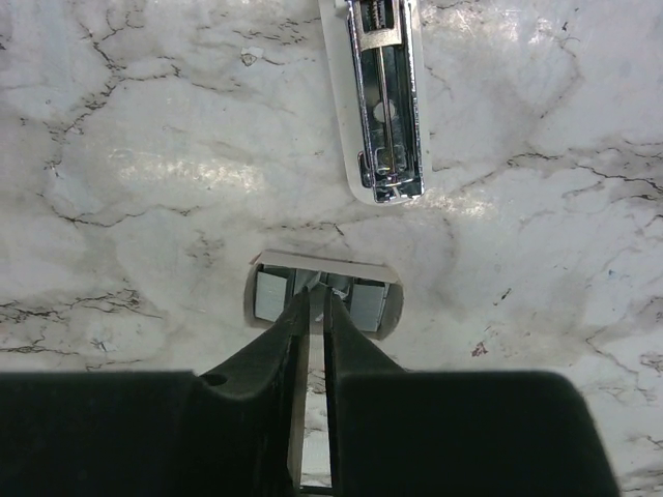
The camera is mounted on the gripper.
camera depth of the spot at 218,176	149 millimetres
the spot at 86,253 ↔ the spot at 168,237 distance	35 millimetres
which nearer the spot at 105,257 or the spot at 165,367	the spot at 105,257
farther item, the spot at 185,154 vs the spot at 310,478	the spot at 310,478
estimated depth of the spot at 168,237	159 millimetres
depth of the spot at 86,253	161 millimetres
